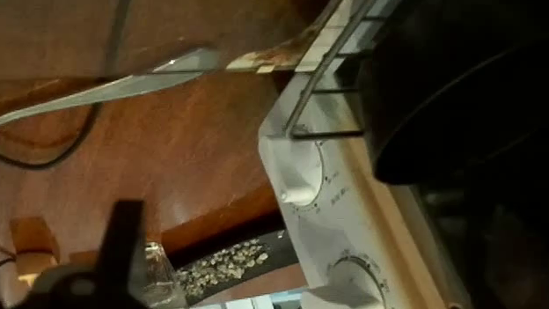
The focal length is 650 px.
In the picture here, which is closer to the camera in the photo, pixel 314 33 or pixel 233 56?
pixel 314 33

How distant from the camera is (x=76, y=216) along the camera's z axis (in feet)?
1.445

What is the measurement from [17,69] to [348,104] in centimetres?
16.0

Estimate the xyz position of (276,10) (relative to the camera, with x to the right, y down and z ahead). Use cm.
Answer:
(0.0, -7.4, 33.5)

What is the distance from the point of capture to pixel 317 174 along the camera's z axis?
315mm

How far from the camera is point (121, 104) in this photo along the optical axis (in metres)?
0.351

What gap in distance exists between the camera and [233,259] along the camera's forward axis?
55.5 centimetres

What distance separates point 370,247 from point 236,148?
0.164 m

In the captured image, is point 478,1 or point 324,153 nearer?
point 478,1

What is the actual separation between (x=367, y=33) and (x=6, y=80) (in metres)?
0.173

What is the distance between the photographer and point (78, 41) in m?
0.302

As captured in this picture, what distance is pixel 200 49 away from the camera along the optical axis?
1.112 feet

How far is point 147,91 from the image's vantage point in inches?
13.61

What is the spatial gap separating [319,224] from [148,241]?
0.231m

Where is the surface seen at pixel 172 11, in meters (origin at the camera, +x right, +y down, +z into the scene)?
(-0.050, -0.069, 0.307)

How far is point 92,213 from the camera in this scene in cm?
44.6

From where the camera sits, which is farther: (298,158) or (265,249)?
(265,249)
